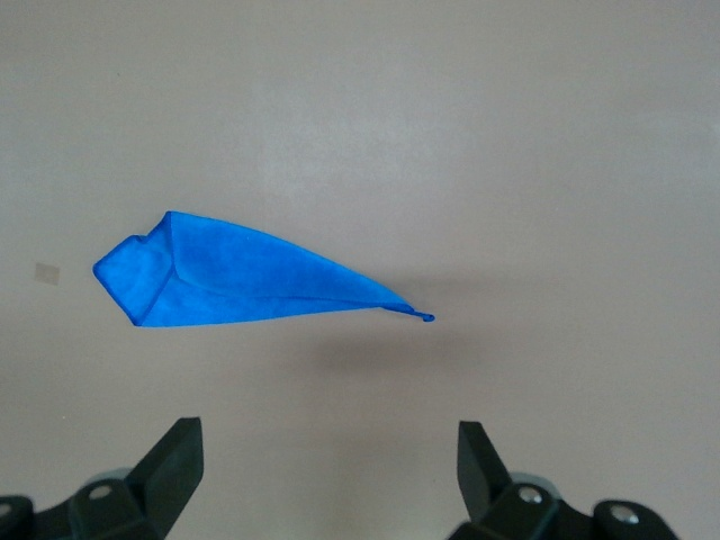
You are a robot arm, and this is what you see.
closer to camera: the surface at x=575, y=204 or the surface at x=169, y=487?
surface at x=169, y=487
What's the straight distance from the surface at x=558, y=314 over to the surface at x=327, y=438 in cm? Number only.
34
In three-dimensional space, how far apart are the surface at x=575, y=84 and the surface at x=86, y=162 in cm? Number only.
60
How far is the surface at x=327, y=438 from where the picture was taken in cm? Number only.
58
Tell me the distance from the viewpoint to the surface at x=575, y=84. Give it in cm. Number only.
51
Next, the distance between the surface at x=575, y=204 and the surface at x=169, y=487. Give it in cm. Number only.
54
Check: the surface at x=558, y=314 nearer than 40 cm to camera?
No.
